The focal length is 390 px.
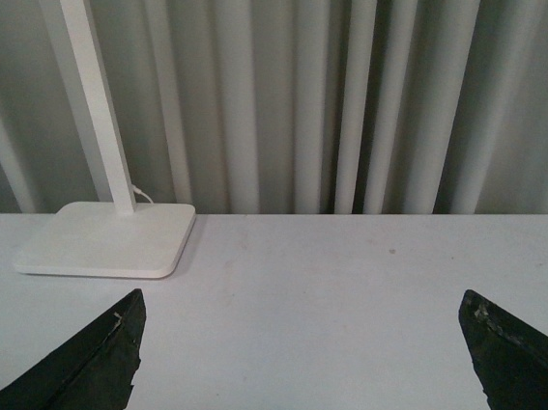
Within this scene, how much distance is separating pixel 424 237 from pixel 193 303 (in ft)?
1.055

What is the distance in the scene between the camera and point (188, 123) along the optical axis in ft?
1.847

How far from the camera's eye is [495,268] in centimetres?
47.1

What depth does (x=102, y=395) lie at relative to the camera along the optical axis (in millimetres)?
77

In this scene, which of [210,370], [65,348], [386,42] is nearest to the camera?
[65,348]

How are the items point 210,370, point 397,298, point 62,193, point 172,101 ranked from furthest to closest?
1. point 62,193
2. point 172,101
3. point 397,298
4. point 210,370

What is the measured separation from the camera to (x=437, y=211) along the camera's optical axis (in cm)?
62.1

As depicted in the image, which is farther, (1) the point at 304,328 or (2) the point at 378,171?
(2) the point at 378,171

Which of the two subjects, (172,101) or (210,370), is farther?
(172,101)

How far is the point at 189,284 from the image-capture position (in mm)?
446

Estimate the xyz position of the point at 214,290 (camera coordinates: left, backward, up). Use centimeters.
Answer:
(6.8, -43.6, -9.8)

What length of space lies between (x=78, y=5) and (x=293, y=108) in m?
0.285

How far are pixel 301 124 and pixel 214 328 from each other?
0.301m

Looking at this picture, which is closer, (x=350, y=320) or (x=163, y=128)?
(x=350, y=320)

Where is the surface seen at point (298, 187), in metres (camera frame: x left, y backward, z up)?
(-0.037, -0.594, 0.026)

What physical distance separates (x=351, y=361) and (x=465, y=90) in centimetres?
40.0

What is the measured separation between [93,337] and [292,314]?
1.122 ft

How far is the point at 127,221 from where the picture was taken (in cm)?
54.0

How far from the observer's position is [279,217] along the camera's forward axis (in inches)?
22.96

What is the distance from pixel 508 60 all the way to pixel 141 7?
46.9 cm

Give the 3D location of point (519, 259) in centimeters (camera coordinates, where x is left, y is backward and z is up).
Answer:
(-30.7, -48.5, -6.9)

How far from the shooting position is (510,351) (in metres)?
0.082

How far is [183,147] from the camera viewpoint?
1.849 feet
